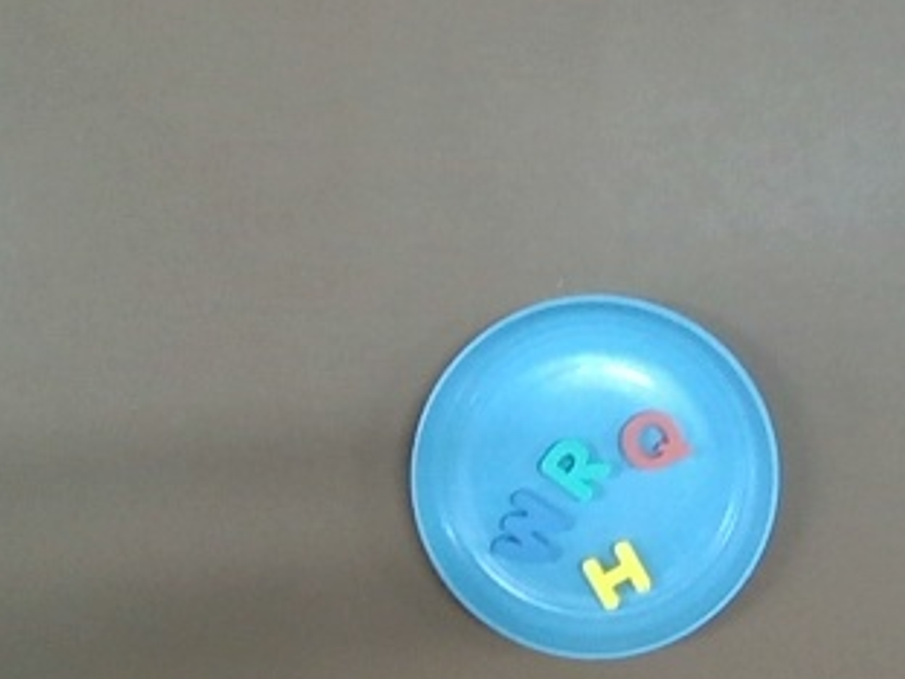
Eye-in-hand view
Query: Not the length, the width: how wide is the blue plate at (x=596, y=457)?
a) 36.0 cm
b) 19.8 cm
c) 10.9 cm
Result: b) 19.8 cm
